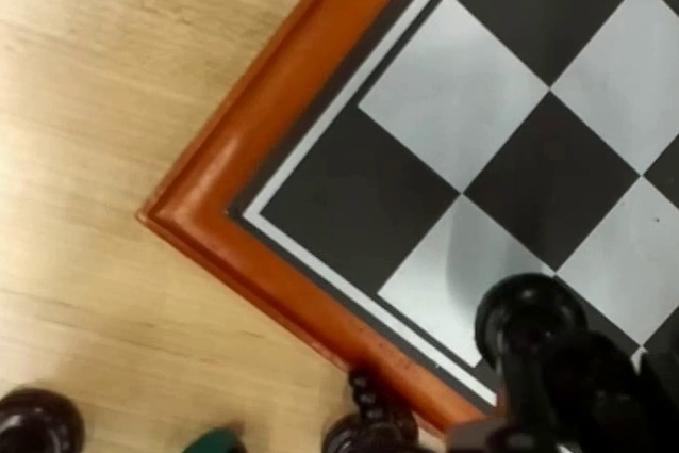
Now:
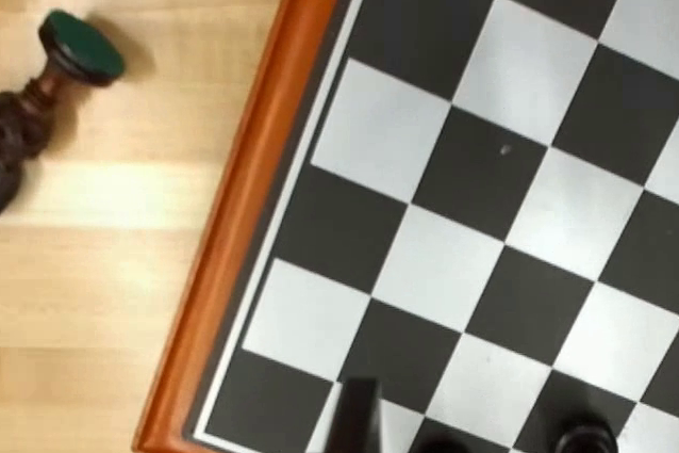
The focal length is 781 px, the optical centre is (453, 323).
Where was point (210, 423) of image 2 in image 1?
[271, 202]
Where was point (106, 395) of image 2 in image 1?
[115, 134]
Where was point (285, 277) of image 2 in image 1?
[448, 26]
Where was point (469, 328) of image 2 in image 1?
[650, 172]
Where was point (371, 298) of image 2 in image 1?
[549, 92]
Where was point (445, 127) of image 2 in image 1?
out of view
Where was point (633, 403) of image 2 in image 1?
out of view
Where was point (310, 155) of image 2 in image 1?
out of view
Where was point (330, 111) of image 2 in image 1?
out of view
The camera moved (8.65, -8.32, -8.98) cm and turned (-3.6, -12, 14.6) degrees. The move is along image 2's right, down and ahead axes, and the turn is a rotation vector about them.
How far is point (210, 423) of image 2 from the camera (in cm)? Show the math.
In image 1: (271, 202)
Lens distortion: small
Without the rotation = (271, 202) rotated by (3.6, 12, -14.6) degrees = (405, 185)
Parallax in y = 185 - 423 = -238 px
Pixels from centre = 185 - 323 = -138 px
Depth = (focal length * move down - pixels from centre * move ahead) / parallax = (781 * (-8.32) - (-138) * (-8.98)) / (-238) = (-6497.92 - 1239.24) / (-238) = -7737.16 / (-238) = 32.5 cm
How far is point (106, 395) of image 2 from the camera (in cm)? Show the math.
In image 1: (115, 134)
Lens distortion: small
Without the rotation = (115, 134) rotated by (3.6, 12, -14.6) degrees = (251, 164)
Parallax in y = 164 - 395 = -231 px
Pixels from centre = 164 - 323 = -159 px
Depth = (focal length * move down - pixels from centre * move ahead) / parallax = (781 * (-8.32) - (-159) * (-8.98)) / (-231) = (-6497.92 - 1427.82) / (-231) = -7925.74 / (-231) = 34.3 cm
